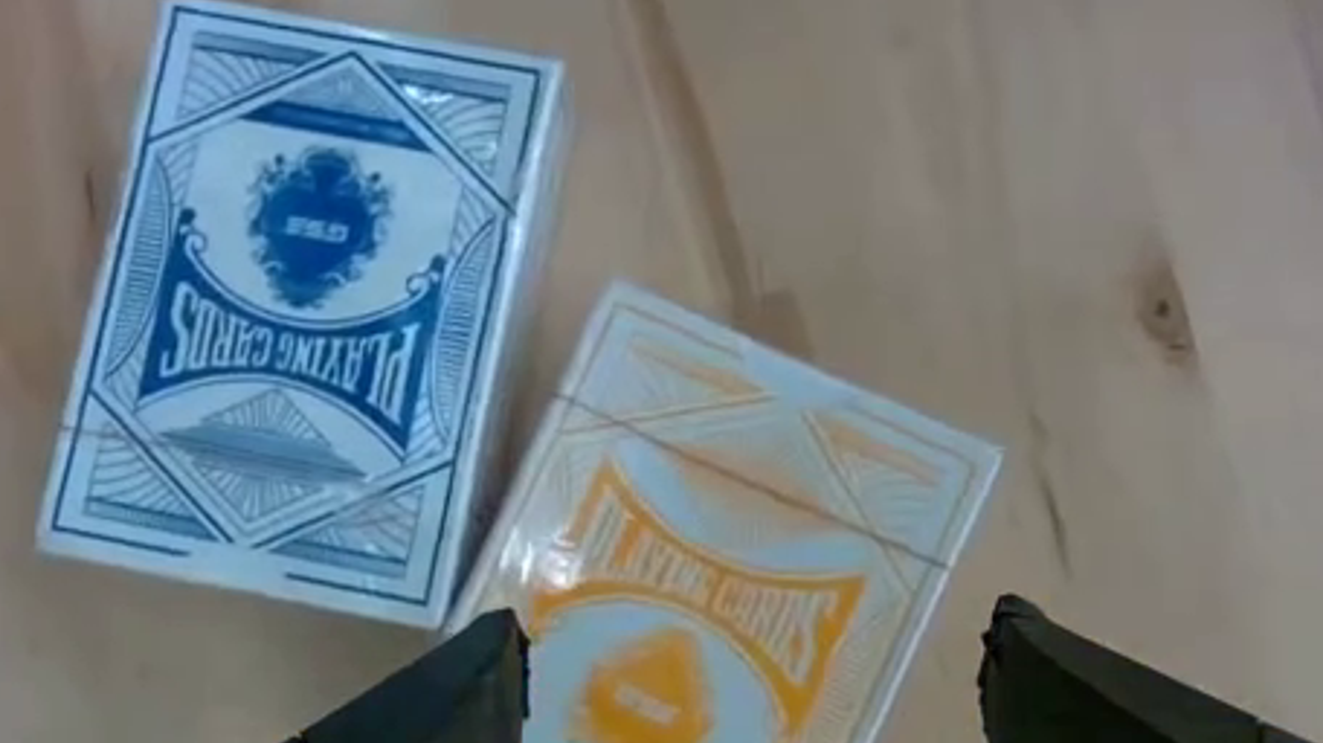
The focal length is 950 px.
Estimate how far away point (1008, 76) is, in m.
0.164
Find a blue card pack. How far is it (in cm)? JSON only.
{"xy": [303, 300], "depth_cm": 14.6}
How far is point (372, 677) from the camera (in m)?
0.161
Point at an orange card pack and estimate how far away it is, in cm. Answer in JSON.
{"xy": [697, 625], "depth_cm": 14.2}
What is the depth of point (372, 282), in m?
0.146
